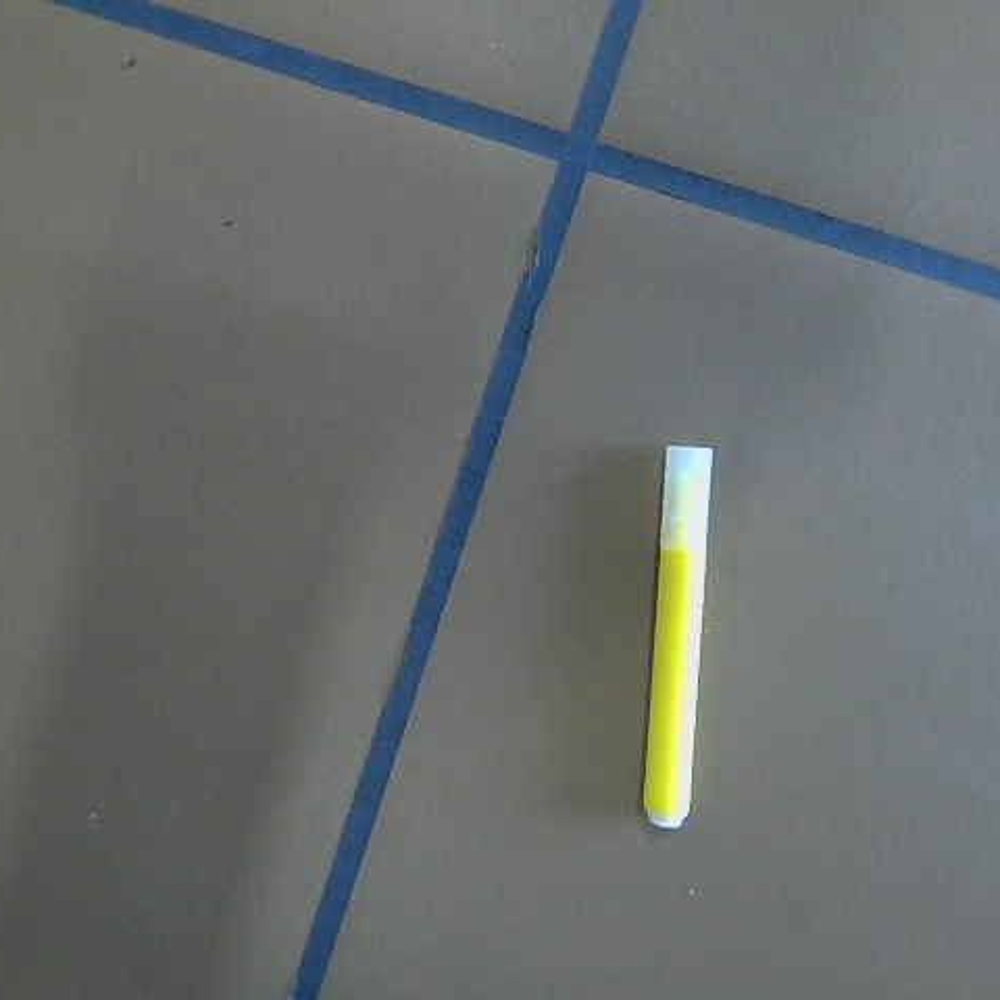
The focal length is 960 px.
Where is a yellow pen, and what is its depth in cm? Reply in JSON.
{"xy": [676, 648], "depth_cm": 33.6}
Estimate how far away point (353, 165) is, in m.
0.338
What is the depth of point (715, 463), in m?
0.339
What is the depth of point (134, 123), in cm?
33.9
